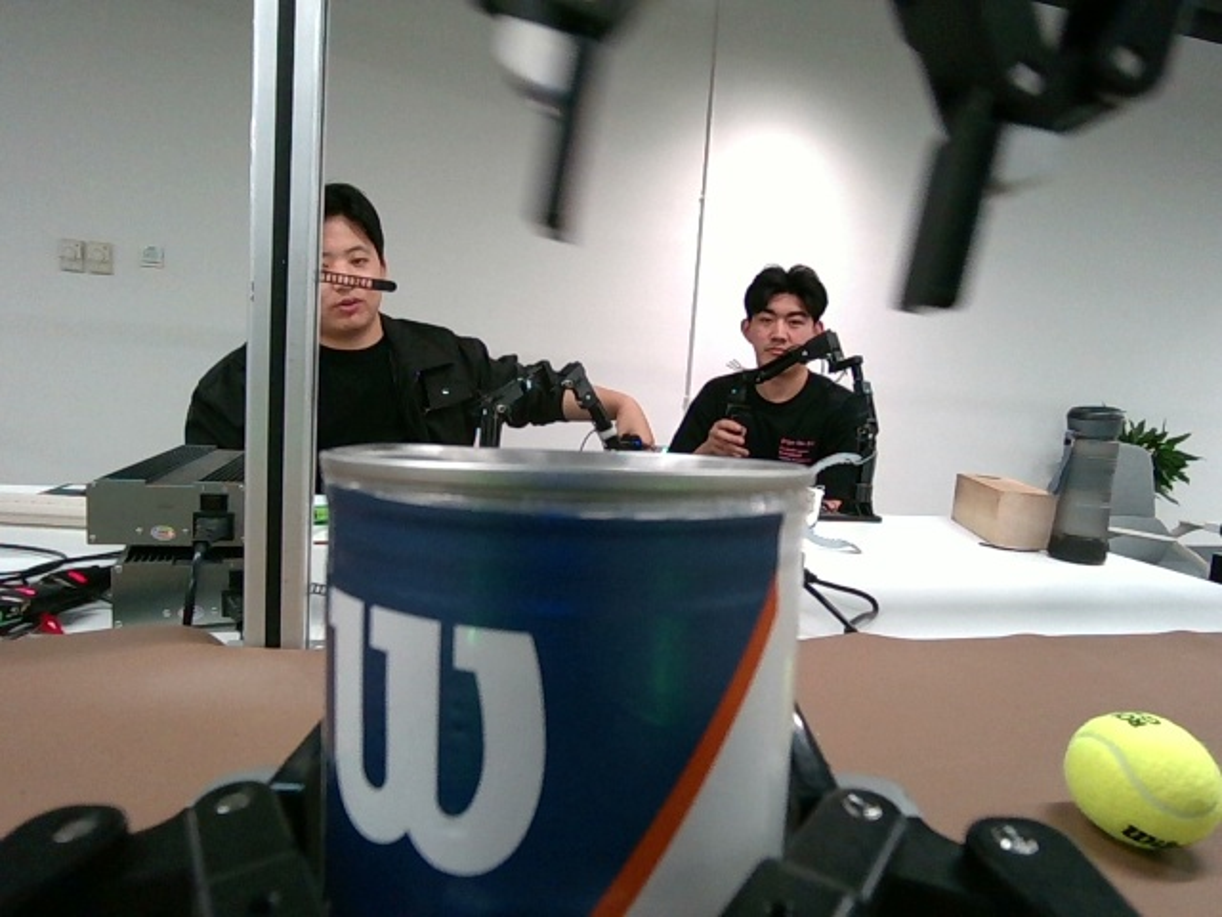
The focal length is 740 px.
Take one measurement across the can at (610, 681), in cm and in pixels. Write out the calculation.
Real size ≈ 6.3 cm
Endpoints: (327, 681), (791, 681)
Apparent size = 791 - 327 = 464 px
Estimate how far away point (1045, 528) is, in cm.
117.7
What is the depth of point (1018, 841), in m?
0.099
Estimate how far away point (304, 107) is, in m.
0.481
